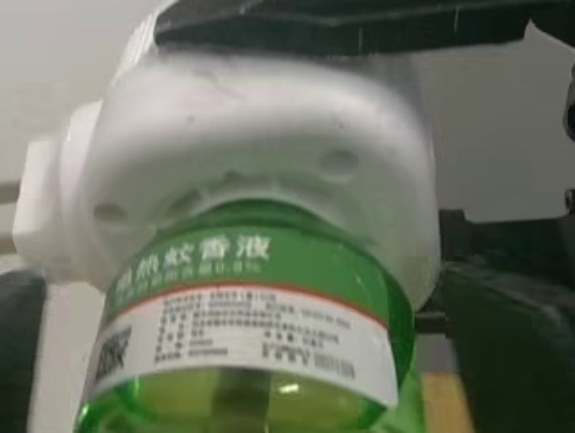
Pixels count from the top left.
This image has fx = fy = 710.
Q: What's the length of the vector from pixel column 154, row 430 to the heater seen at column 240, row 147?
A: It comes to 3.6 cm.
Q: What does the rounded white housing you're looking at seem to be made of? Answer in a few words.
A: Smooth white plastic
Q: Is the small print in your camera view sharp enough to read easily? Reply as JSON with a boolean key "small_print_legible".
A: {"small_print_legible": false}
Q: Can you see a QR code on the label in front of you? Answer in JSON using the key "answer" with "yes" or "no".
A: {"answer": "yes"}
